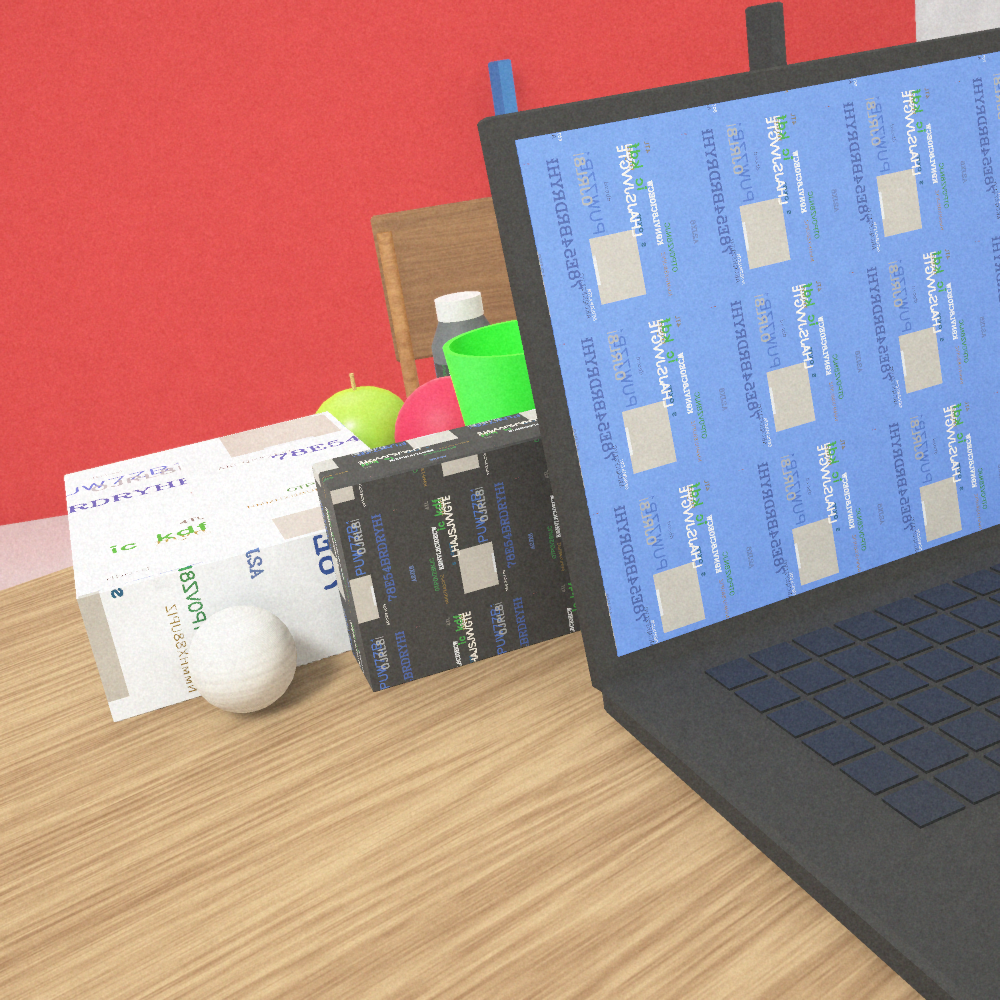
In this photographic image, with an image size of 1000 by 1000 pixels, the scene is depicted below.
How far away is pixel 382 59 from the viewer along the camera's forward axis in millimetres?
3200

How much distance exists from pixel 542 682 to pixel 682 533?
3.28 inches

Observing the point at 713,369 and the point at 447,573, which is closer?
the point at 713,369

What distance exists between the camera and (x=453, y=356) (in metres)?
0.545

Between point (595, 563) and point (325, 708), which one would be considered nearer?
point (595, 563)

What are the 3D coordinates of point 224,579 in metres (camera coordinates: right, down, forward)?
(-0.113, 0.033, 0.483)

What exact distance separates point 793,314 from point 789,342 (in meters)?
0.010

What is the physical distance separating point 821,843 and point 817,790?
0.025 metres

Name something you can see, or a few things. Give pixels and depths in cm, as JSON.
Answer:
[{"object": "box", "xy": [203, 553], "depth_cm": 48.8}]

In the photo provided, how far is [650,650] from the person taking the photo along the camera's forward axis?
1.421 feet

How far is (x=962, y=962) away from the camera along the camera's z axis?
27.9 cm

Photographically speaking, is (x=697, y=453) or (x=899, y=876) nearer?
(x=899, y=876)

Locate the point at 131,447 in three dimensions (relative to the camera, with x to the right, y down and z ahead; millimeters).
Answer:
(-1108, -158, 3524)

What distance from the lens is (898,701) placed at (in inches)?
15.27

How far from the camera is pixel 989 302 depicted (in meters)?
0.470

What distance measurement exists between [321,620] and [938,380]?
0.272m

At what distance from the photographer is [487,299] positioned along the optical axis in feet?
7.111

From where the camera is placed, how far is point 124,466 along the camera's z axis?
0.634 m
